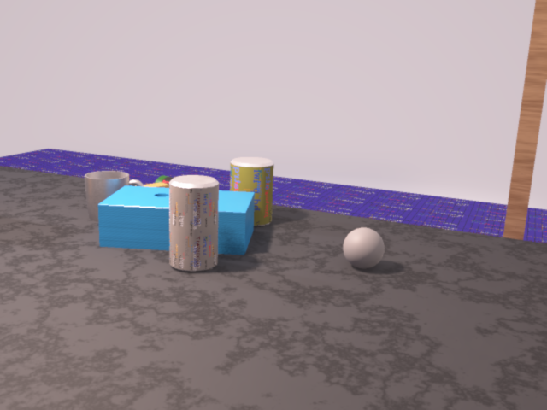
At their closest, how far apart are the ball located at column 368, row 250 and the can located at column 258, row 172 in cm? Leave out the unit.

20

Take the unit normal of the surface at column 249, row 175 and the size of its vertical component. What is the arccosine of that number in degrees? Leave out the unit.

90

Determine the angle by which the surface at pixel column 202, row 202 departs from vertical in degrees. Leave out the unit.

0

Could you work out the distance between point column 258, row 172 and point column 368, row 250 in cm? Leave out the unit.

26

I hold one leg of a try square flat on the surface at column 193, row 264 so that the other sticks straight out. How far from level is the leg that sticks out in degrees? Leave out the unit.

0

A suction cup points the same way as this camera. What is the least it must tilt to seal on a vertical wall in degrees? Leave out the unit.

14

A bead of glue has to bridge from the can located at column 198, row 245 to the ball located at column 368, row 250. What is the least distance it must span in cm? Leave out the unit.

18

